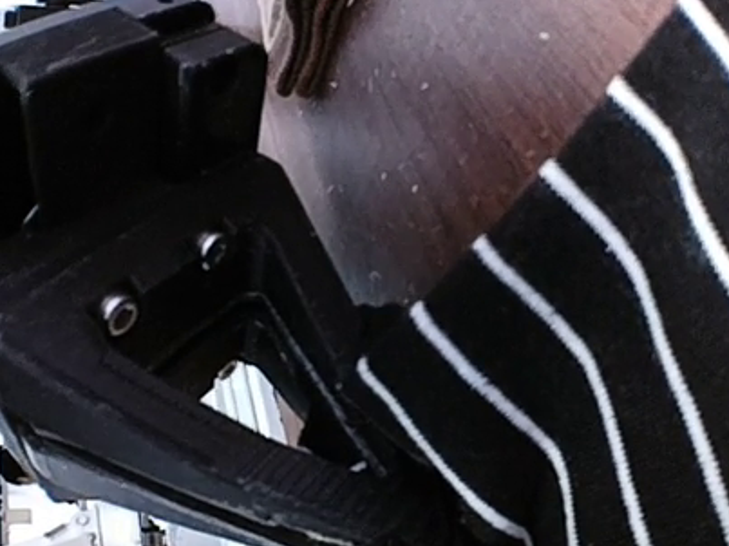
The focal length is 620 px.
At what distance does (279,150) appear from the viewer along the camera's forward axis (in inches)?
8.25

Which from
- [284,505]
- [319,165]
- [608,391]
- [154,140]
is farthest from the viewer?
[319,165]

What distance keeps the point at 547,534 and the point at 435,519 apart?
2.0 centimetres

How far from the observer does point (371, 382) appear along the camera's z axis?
0.094 meters

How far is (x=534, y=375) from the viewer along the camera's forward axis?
75 mm

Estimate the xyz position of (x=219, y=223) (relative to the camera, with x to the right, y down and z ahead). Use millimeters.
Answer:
(-26, -9, 106)

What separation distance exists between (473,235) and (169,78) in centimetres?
5.8

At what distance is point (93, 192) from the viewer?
0.099m

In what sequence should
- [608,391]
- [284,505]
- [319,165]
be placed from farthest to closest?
[319,165]
[284,505]
[608,391]

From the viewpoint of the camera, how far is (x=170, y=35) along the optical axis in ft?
0.333

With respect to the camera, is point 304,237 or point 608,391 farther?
point 304,237

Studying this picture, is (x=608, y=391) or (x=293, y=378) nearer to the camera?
(x=608, y=391)

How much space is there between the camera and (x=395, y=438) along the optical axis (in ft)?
0.302

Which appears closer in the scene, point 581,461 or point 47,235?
point 581,461

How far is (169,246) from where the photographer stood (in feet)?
0.326

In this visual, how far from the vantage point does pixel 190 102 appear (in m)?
0.100

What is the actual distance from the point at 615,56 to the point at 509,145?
25 millimetres

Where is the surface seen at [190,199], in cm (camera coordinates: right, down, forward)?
(-3.1, -1.3, 10.7)

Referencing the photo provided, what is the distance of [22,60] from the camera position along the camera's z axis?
8.1 centimetres

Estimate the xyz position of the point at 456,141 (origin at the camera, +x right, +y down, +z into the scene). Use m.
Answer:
(0.016, -0.023, 0.105)

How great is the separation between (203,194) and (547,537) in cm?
8.1

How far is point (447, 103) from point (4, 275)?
81mm

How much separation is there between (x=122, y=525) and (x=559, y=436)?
1.006 metres
